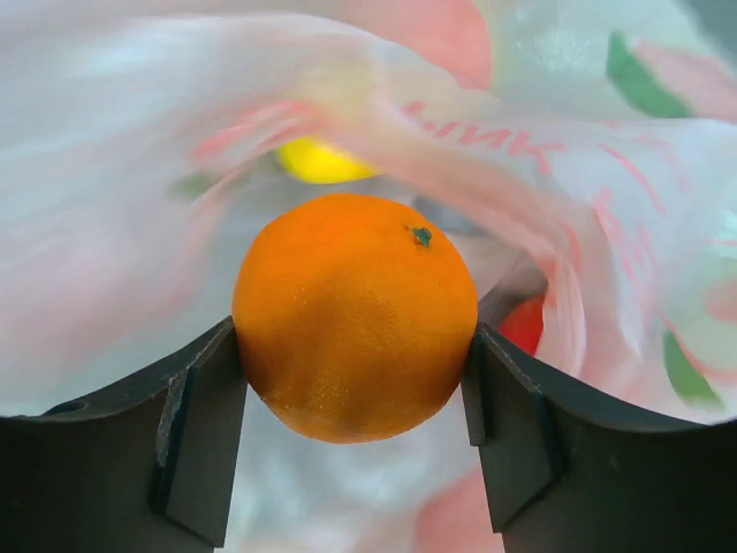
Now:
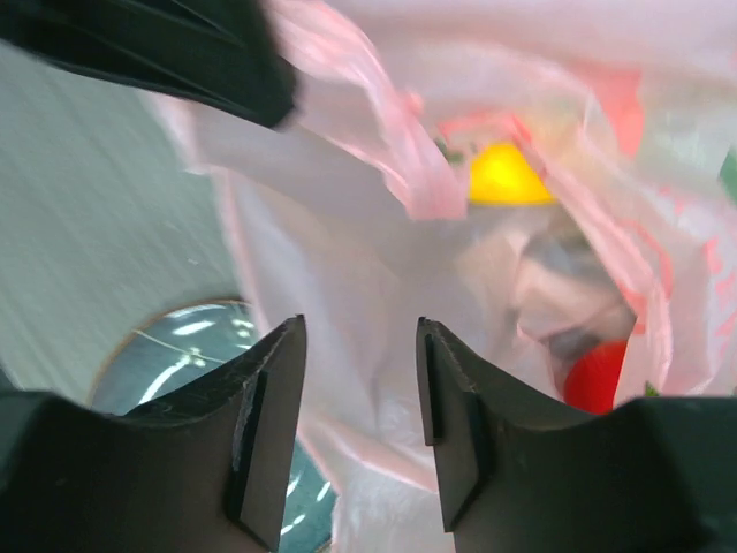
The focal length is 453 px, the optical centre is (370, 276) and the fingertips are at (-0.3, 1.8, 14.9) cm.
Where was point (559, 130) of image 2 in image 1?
[354, 100]
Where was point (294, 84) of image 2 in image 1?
out of view
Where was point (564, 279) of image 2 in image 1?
[463, 240]
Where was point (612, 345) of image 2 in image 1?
[530, 304]
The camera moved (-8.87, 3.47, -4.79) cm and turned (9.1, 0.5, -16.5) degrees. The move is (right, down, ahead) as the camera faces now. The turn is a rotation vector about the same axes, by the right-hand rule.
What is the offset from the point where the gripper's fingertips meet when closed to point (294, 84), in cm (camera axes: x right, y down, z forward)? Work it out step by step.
Same point in image 1: out of view, so can't triangulate
Estimated depth: about 14.1 cm
Right of the camera = (x - centre x) * depth / focal length = (294 - 370) * 14.1 / 453 = -2.4 cm
Down from the camera = (y - centre y) * depth / focal length = (84 - 276) * 14.1 / 453 = -6.0 cm
From the fingertips = (right, down, depth) - fingertips = (-2.4, -6.0, 14.1) - (-0.3, 1.8, 14.9) = (-2.1, -7.8, -0.8) cm
Would the fingertips close on that exact spot? no
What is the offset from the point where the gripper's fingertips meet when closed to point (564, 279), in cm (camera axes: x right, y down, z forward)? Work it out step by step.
Same point in image 1: (463, 240)
Lens distortion: small
Corrected for the turn = (463, 240) rotated by (-9.1, -0.5, 16.5) degrees = (455, 339)
Disparity in x = 455 - 564 = -109 px
Pixels from centre = 455 - 370 = 85 px
Depth = (focal length * move right - pixels from centre * move ahead) / disparity = (453 * (-8.87) - 85 * (-4.79)) / (-109) = (-4018.11 - (-407.15)) / (-109) = -3610.96 / (-109) = 33.1 cm
Right of the camera = (x - centre x) * depth / focal length = (564 - 370) * 33.1 / 453 = 14.2 cm
Down from the camera = (y - centre y) * depth / focal length = (279 - 276) * 33.1 / 453 = 0.2 cm
From the fingertips = (right, down, depth) - fingertips = (14.2, 0.2, 33.1) - (-0.3, 1.8, 14.9) = (14.5, -1.6, 18.2) cm
Would the fingertips close on that exact spot? no
